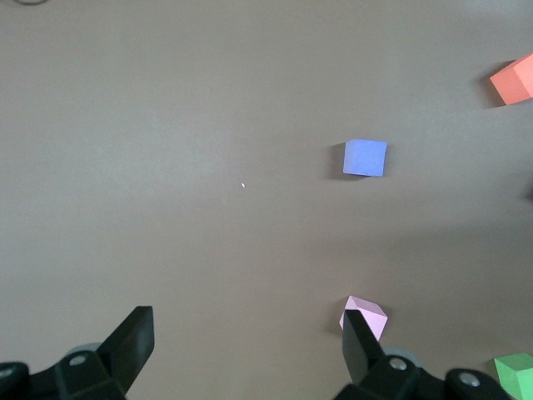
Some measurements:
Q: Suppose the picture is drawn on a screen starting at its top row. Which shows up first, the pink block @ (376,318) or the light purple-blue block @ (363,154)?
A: the light purple-blue block
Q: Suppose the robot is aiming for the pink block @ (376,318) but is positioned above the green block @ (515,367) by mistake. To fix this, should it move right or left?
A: left
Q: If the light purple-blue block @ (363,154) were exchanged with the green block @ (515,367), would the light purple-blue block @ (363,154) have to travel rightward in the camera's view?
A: yes
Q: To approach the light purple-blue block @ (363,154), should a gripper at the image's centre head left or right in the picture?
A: right
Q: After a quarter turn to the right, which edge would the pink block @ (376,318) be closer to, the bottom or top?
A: bottom
